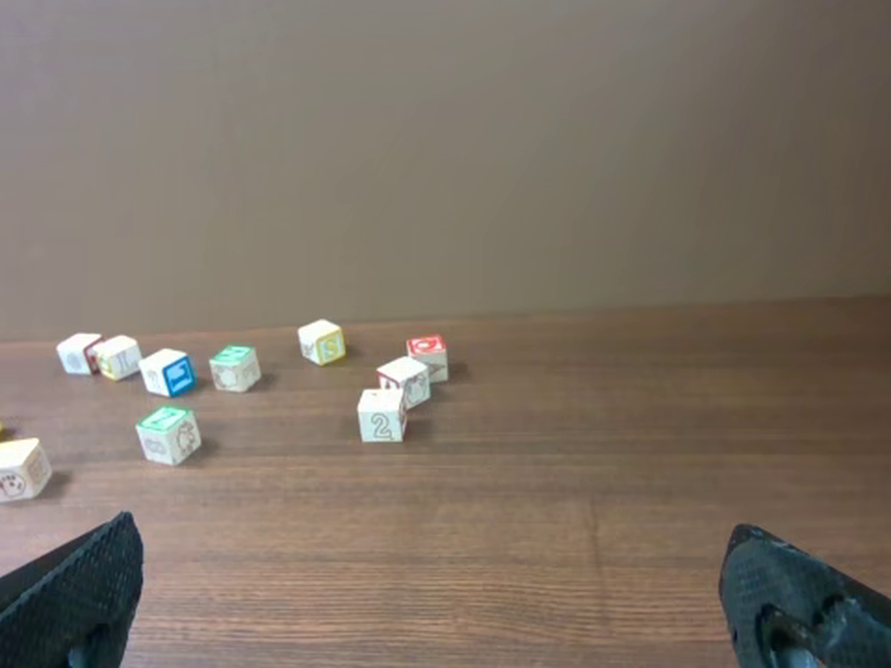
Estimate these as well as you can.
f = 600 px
<question>How far forward must the end effector still travel before its fingertips draw level with the oval-marked cube at (15, 464) in cm? Roughly is fine. Use a full sentence.</question>
<answer>The fingertips would draw level with the oval-marked cube at (15, 464) after a forward move of 26 cm.</answer>
<question>Estimate how far the oval-marked cube at (15, 464) sits to the left or right of the gripper tips. Give it in cm. Roughly is fine. Use a full sentence.</question>
<answer>The TCP must translate sideways to align with the oval-marked cube at (15, 464), by 28 cm left.</answer>
